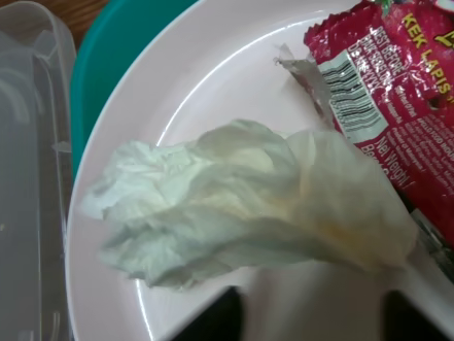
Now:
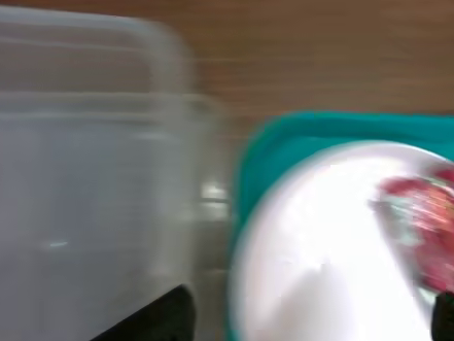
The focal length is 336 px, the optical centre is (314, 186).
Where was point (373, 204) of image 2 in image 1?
[294, 88]
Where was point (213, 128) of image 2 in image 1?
[62, 53]
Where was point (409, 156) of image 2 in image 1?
out of view
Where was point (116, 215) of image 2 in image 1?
out of view
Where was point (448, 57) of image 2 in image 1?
out of view
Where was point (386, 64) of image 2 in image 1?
out of view
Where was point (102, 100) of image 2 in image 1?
out of view
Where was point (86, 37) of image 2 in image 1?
out of view
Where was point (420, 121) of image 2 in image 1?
out of view
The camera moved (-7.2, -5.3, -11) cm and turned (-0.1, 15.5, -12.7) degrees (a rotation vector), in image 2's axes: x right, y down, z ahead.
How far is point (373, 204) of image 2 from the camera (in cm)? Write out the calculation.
Same point in image 1: (294, 88)
Lens distortion: small
Without the rotation = (294, 88) rotated by (0.1, -15.5, 12.7) degrees = (224, 70)
Disparity in x = 224 - 373 = -149 px
Pixels from centre = 224 - 314 = -90 px
Depth = (focal length · move right - pixels from centre · move ahead) / disparity = (336 · (-7.2) - (-90) · (-11)) / (-149) = (-2419.2 - 990) / (-149) = -3409.2 / (-149) = 22.9 cm
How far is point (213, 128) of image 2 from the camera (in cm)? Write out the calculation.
Same point in image 1: (62, 53)
Lens distortion: small
Without the rotation = (62, 53) rotated by (0.1, -15.5, 12.7) degrees = (-69, -65)
Disparity in x = -69 - 213 = -282 px
Pixels from centre = -69 - 314 = -383 px
Depth = (focal length · move right - pixels from centre · move ahead) / disparity = (336 · (-7.2) - (-383) · (-11)) / (-282) = (-2419.2 - 4213) / (-282) = -6632.2 / (-282) = 23.5 cm
